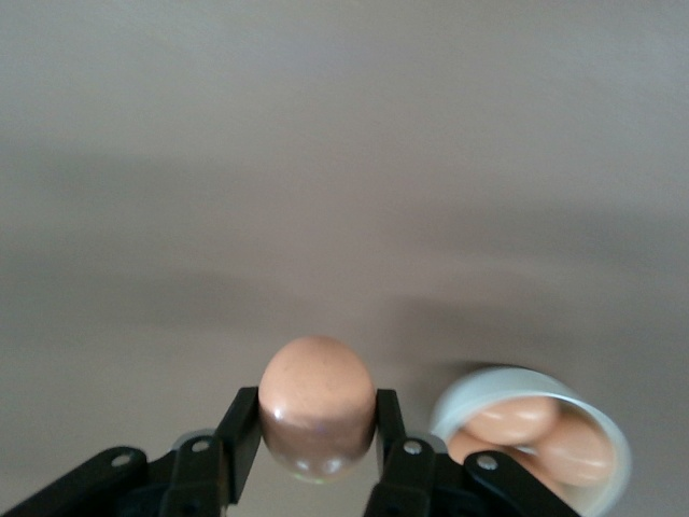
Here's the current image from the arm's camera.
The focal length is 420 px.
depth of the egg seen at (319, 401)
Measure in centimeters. 14.0 cm
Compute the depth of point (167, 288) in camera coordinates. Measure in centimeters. 29.2 cm
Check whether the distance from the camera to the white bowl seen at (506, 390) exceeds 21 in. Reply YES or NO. NO
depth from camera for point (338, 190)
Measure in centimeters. 26.1 cm
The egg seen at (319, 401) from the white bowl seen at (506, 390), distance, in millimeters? 169 mm
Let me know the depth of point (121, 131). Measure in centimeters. 25.8 cm
